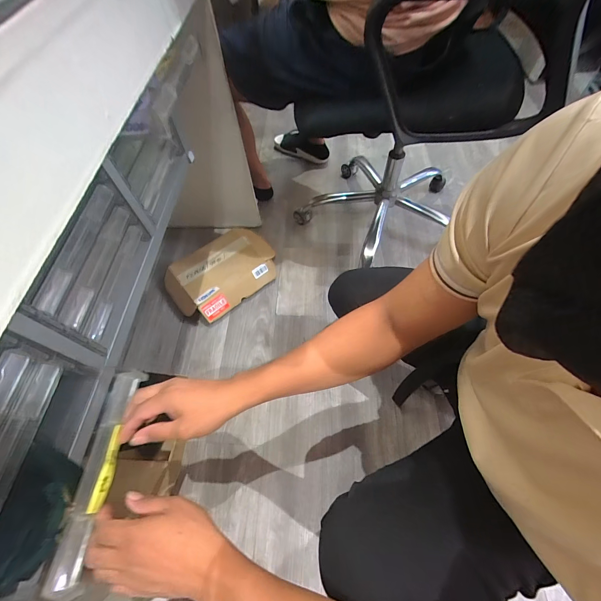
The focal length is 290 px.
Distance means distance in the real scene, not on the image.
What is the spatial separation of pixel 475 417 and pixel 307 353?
21.0 cm

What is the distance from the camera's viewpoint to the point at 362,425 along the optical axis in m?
0.776

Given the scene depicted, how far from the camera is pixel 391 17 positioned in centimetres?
44.9

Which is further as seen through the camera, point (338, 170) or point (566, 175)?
point (338, 170)

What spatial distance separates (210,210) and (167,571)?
966 millimetres

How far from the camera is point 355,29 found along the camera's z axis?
51.2cm

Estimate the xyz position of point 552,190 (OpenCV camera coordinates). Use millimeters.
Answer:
(174, -76, 203)

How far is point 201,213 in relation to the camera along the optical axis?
1032mm

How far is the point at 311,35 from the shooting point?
514mm

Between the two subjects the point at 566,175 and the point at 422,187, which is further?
the point at 422,187

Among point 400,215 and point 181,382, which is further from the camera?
point 400,215

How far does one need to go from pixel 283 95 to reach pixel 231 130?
0.155m

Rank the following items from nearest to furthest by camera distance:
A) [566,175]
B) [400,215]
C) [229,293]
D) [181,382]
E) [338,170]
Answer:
[566,175]
[181,382]
[229,293]
[400,215]
[338,170]

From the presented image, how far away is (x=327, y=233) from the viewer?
1.112 meters

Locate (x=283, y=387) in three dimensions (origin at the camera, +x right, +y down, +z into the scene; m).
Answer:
(-0.023, 0.120, 0.399)

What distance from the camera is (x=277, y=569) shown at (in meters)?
0.631

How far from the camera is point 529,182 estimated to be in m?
0.219

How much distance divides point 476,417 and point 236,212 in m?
0.981

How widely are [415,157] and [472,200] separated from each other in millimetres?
1059

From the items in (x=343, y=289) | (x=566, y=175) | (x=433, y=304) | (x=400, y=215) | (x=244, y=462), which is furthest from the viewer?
(x=400, y=215)

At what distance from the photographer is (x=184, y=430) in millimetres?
357

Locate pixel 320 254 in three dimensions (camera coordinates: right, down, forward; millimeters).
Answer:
(74, -168, 1059)

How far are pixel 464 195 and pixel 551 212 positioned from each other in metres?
0.091
